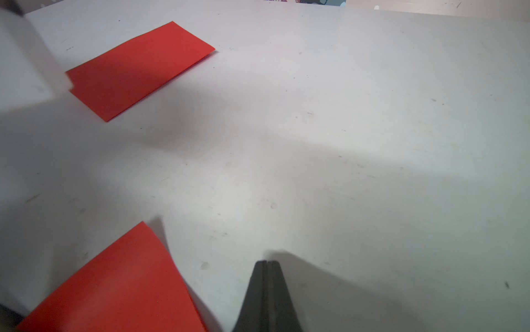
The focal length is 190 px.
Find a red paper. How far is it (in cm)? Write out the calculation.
Pixel: (118, 77)
Opposite edges: (80, 100), (187, 31)
Size in the image = √((187 − 80)² + (100 − 31)²) = 127 px
Physical size ≈ 14.1 cm
Depth = focal length × physical size / size in the image = 190 × 14.1 / 127 = 21.1 cm
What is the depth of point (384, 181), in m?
0.13
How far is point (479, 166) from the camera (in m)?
0.13
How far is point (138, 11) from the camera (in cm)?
34.8
